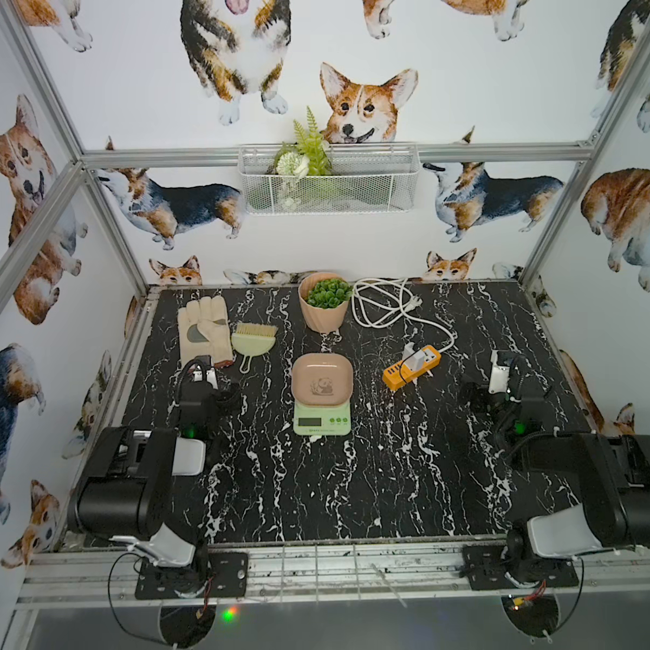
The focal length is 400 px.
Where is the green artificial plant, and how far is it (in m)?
(325, 294), 1.027 m
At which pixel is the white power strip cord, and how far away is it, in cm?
(376, 301), 115.0 cm
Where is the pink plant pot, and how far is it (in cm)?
(328, 321), 108.0 cm
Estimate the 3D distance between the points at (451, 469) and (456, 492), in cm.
4.6
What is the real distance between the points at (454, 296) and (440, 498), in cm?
59.8
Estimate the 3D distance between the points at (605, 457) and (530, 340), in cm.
66.9
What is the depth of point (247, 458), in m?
0.90
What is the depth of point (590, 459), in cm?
48.8
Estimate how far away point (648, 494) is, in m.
0.46
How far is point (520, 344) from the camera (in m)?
1.10
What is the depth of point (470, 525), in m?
0.81
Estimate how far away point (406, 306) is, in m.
1.18
